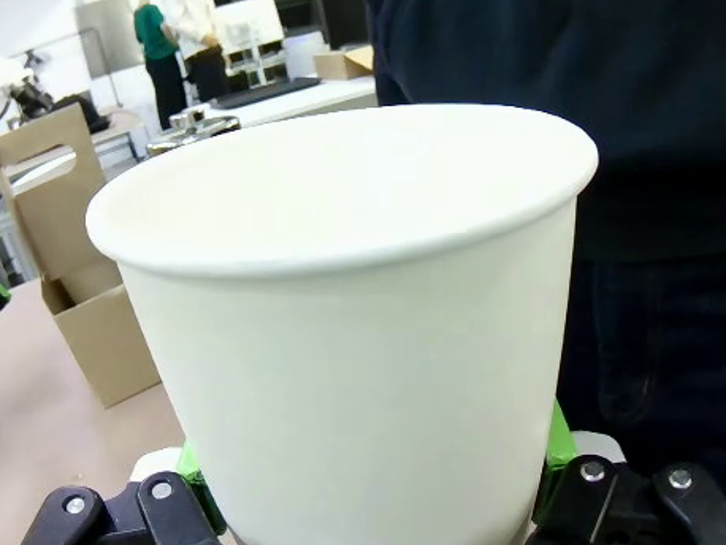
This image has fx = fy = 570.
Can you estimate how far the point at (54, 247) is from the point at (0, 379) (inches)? 6.7 in
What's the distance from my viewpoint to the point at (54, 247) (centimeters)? 44.3 cm
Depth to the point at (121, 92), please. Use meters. 5.494 m
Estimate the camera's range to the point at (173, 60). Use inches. 163.2 in
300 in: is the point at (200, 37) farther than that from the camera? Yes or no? No
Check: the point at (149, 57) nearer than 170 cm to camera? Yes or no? No
